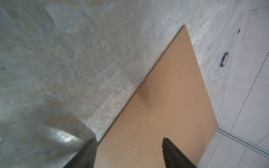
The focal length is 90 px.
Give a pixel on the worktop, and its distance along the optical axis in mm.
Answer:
(73,58), 63 mm

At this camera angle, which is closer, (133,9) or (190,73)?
(133,9)

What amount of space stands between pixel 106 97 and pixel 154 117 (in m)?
0.080

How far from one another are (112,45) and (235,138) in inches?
41.40

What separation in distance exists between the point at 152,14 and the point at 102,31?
5.2cm

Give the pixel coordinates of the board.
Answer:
[167,101]

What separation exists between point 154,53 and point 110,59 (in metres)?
0.053

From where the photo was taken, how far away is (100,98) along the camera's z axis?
8.3 cm

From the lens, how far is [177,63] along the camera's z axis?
13.5 centimetres

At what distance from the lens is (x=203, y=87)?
0.757 ft

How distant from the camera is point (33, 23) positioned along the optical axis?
0.049 metres

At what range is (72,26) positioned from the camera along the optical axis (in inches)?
2.29

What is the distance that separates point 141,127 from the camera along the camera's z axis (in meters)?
0.124

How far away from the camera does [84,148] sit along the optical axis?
0.075m

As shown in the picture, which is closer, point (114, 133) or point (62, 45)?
point (62, 45)

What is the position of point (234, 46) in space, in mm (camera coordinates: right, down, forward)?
(325, -121, 296)

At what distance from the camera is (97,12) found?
0.208 ft

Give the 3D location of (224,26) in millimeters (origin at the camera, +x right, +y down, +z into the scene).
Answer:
(201, -124, 201)

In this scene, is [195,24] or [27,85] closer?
[27,85]
